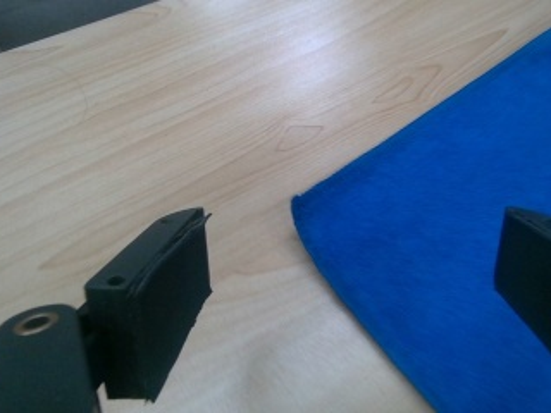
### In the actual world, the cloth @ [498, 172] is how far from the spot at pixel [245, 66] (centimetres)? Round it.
17 centimetres

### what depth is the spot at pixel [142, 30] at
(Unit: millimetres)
283 millimetres

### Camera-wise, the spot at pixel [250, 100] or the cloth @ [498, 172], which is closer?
the cloth @ [498, 172]

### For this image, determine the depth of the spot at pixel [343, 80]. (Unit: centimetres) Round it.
24 centimetres

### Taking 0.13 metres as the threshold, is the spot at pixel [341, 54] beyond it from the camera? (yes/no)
yes

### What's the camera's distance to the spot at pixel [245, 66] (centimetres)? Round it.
25 centimetres

